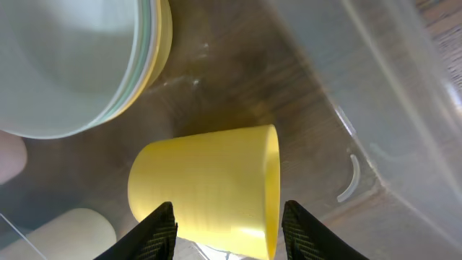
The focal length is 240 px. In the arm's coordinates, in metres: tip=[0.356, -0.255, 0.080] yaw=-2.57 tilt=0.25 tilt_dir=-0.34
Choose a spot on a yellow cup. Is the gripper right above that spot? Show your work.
Yellow cup: pixel (206, 191)
Where the gripper would land: (233, 198)
Error right in the picture ≈ -0.014 m
Error up in the picture ≈ -0.002 m
Picture right, in the arm's axes = (cos(yaw), sin(yaw)) = (cos(-2.57), sin(-2.57)) = (-0.841, -0.541)
Picture up, in the arm's axes = (-sin(yaw), cos(yaw)) = (0.541, -0.841)
Move = error right * picture right + error up * picture up = -0.014 * (-0.841, -0.541) + (-0.002) * (0.541, -0.841) = (0.011, 0.009) m
Target = tip + move = (0.356, -0.255) + (0.011, 0.009) = (0.367, -0.246) m
Distance to move = sqrt(0.011^2 + 0.009^2) = 0.014 m
Lined up (within 0.02 m)? 0.014 < 0.02, so yes
